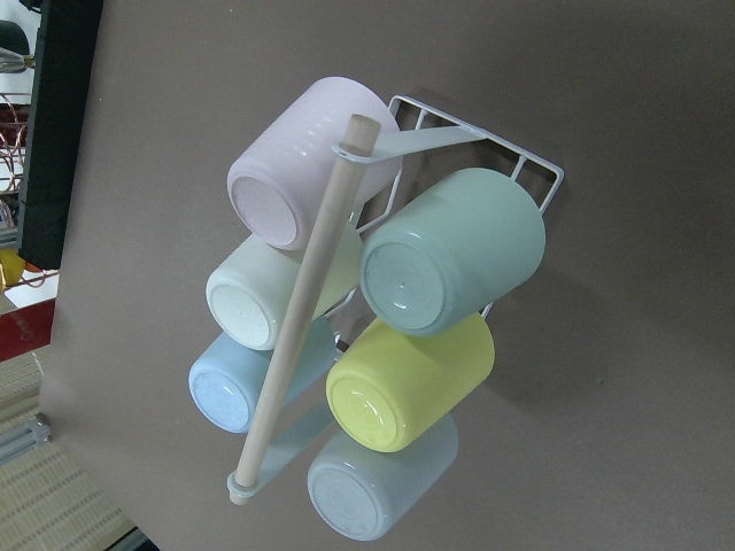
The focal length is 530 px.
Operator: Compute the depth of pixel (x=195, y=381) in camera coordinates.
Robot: 0.340 m
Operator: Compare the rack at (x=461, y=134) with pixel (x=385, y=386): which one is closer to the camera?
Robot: Pixel (x=385, y=386)
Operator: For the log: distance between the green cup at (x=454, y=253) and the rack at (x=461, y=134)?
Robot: 0.126 m
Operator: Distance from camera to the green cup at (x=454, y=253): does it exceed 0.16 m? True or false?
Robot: True
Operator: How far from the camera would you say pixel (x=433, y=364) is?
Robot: 0.282 m
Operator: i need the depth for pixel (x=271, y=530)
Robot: 0.609 m
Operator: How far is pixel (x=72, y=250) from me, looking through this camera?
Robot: 0.649 m
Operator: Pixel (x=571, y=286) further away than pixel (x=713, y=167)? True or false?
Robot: True
